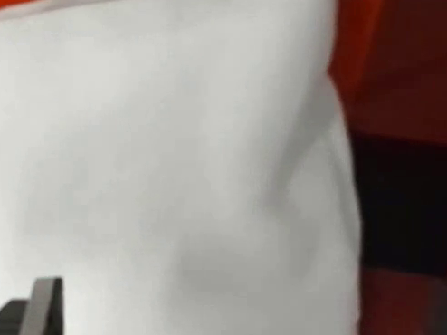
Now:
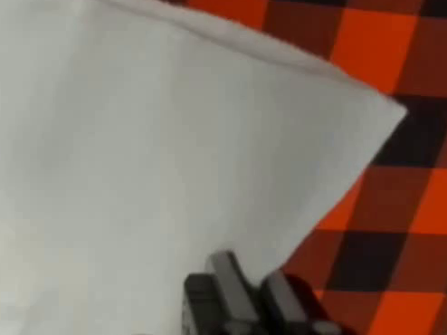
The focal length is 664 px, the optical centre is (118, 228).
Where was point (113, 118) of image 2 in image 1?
out of view
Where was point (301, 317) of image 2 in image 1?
on the gripper
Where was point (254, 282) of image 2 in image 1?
on the gripper
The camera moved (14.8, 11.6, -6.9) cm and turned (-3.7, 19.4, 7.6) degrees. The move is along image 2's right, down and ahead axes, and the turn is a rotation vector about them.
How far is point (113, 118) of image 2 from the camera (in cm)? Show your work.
Match in image 1: out of view, so can't triangulate
Estimated depth ~ 18.3 cm
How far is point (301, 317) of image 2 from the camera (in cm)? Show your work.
Match in image 1: it moves with the camera, so can't triangulate
Estimated depth ~ 13.6 cm
